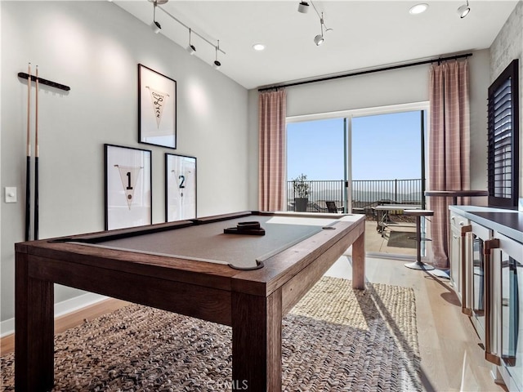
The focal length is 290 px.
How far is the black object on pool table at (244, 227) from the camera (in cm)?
189.9
